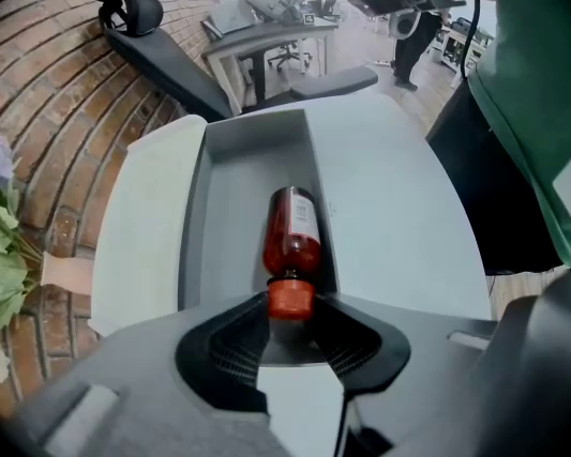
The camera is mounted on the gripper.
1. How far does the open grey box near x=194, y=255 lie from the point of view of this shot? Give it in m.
0.16 metres.
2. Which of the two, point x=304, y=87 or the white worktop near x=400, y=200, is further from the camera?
point x=304, y=87
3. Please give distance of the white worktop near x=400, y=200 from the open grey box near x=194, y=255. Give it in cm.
About 24 centimetres apart.
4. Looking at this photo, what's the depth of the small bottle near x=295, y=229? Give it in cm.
12 centimetres or so.
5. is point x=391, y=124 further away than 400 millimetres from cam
no
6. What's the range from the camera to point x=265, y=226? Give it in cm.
Estimated at 18 centimetres.
